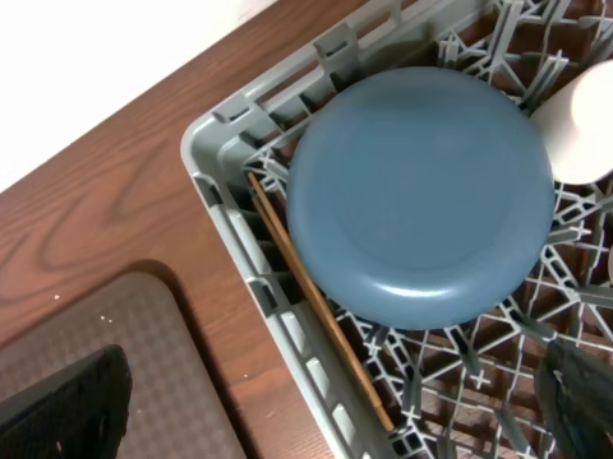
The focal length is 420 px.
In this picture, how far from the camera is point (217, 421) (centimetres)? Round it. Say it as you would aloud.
forty-one centimetres
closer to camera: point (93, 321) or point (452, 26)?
point (452, 26)
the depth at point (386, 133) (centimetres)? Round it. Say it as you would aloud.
twenty-eight centimetres
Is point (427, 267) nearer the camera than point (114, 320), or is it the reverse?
point (427, 267)
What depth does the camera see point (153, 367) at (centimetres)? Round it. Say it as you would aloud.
forty-three centimetres
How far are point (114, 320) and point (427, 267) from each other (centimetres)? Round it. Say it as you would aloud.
thirty-four centimetres
